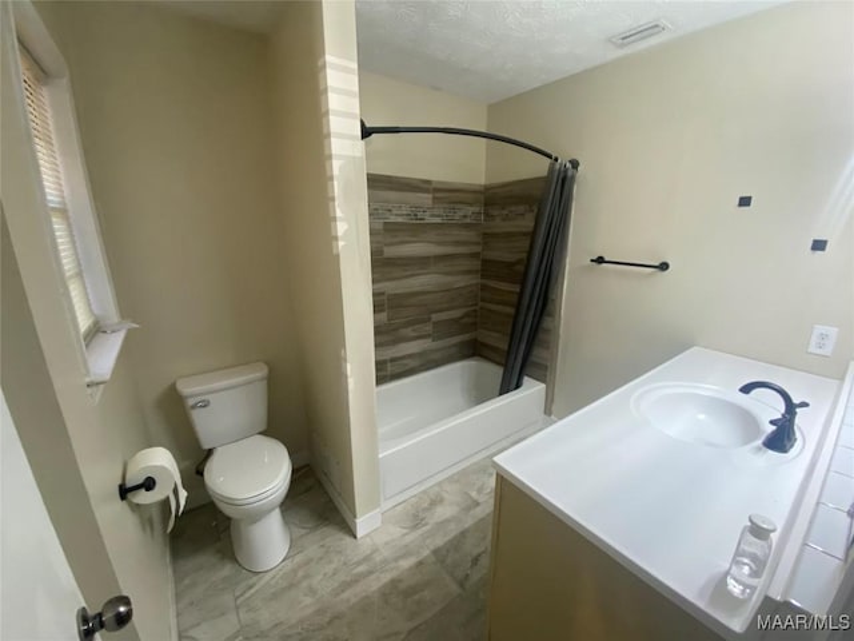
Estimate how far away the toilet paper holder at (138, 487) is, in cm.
102.5
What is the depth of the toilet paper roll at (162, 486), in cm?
107.0
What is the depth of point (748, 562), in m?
0.625
